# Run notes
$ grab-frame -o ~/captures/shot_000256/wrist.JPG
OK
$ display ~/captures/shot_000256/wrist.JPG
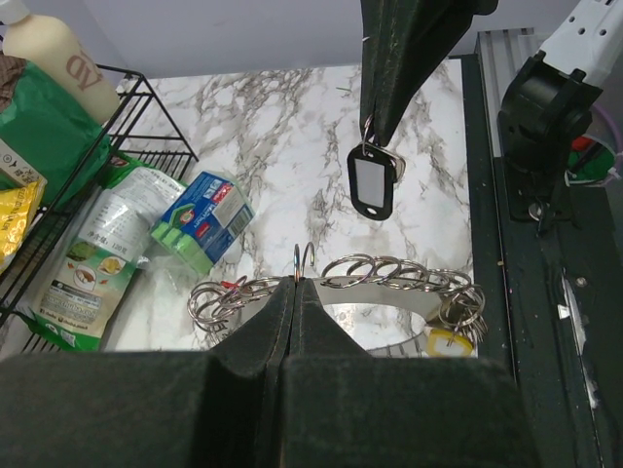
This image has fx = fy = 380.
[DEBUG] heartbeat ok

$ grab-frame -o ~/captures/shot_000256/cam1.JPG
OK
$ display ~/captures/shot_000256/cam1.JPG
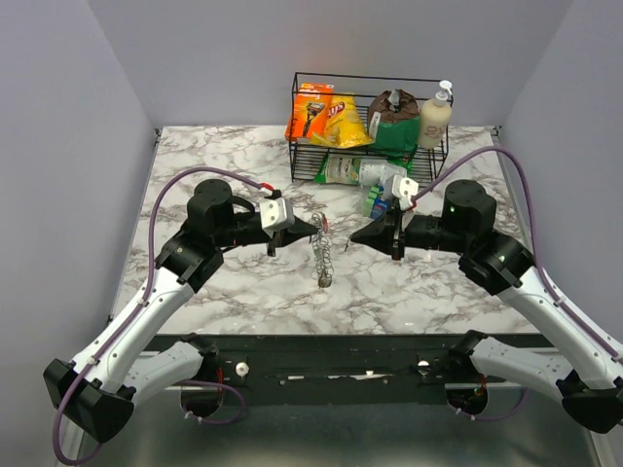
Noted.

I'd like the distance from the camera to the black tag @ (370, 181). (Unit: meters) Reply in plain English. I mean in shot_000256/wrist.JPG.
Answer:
The black tag @ (370, 181) appears at a camera distance of 0.180 meters.
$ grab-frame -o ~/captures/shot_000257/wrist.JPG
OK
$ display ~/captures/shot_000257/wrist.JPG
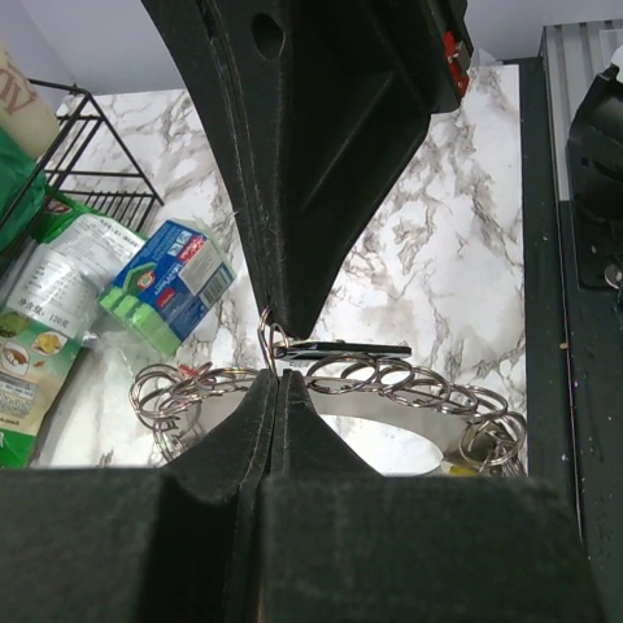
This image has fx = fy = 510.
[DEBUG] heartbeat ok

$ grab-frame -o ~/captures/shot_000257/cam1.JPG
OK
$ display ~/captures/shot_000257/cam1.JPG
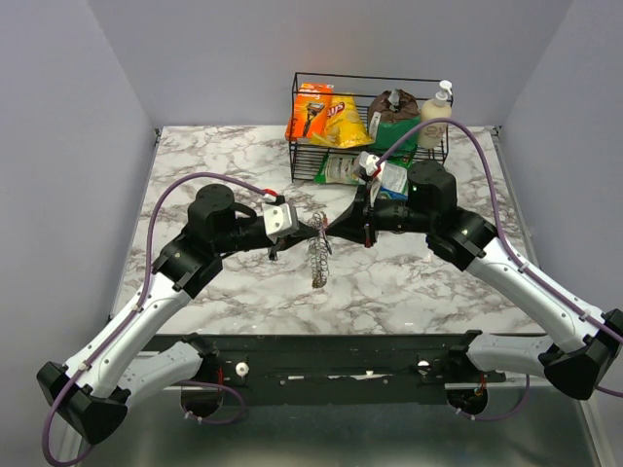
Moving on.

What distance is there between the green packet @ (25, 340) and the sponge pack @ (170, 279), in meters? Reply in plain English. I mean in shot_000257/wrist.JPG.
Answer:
The direct distance between the green packet @ (25, 340) and the sponge pack @ (170, 279) works out to 0.144 meters.
